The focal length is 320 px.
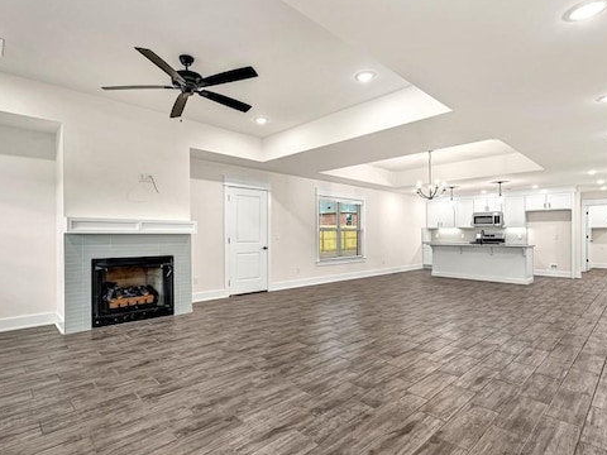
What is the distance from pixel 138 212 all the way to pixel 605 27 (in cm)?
498

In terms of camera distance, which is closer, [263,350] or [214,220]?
[263,350]

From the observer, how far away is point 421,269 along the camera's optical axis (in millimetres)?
11188

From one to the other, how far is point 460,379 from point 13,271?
17.1ft

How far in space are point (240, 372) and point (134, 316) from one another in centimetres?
240

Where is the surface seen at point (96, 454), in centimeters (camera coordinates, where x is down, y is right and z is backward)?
(126, -115, -169)

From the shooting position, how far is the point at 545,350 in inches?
137

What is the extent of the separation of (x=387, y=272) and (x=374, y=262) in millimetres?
693

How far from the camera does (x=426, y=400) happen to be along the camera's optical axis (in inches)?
93.7

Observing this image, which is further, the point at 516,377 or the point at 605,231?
the point at 605,231

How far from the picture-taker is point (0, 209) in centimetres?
379

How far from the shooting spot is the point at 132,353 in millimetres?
3171

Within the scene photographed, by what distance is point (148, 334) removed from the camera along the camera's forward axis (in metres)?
3.79

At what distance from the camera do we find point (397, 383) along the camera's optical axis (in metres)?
2.63

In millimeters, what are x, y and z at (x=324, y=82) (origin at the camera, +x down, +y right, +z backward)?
(-1692, 227, -3818)

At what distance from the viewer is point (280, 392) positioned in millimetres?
2428

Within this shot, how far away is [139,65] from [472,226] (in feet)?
33.6

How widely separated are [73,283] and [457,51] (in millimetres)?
4716

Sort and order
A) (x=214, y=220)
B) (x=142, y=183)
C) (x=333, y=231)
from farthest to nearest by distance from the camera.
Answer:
(x=333, y=231) → (x=214, y=220) → (x=142, y=183)

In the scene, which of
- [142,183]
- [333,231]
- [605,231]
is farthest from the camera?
[605,231]

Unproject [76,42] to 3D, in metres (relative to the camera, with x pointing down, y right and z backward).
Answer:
(-1.73, -2.13, -2.87)

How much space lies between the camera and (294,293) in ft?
21.5

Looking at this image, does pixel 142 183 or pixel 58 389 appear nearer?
pixel 58 389
